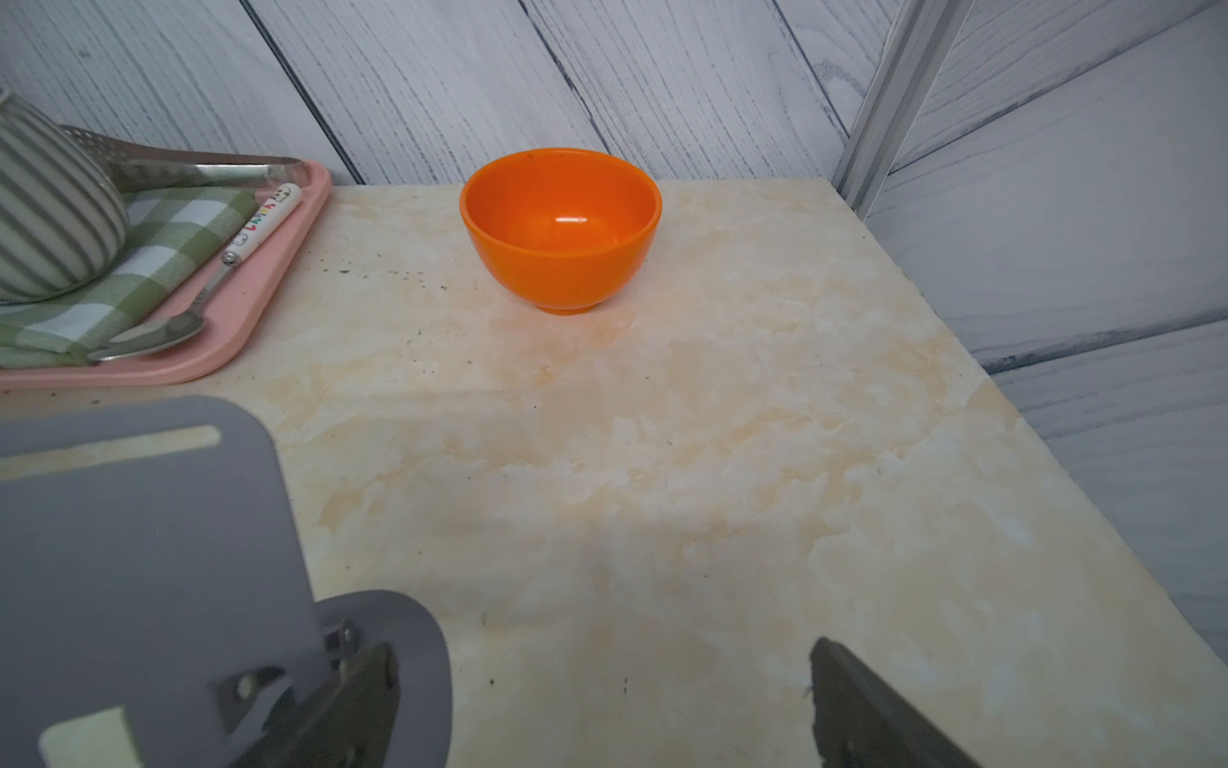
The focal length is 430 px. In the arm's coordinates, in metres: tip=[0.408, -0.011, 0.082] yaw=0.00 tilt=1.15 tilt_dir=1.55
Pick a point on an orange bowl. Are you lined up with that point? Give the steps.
Orange bowl: at (561, 226)
Going straight down, the gripper lands at: (598, 702)
Error right in the picture ≈ -0.029 m
Error up in the picture ≈ 0.237 m
Picture right, in the arm's axes = (cos(yaw), sin(yaw)) = (cos(0.00), sin(0.00)) = (1.000, 0.000)
Picture up, in the arm's axes = (-sin(yaw), cos(yaw)) = (0.000, 1.000)
Move = error right × picture right + error up × picture up = -0.029 × (1.000, 0.000) + 0.237 × (0.000, 1.000) = (-0.029, 0.237) m
Goal = tip + move = (0.408, -0.011) + (-0.029, 0.237) = (0.379, 0.226) m
Distance to move = √((-0.029)² + 0.237²) = 0.239 m
Lined up (within 0.02 m)? 0.239 ≥ 0.02, so no
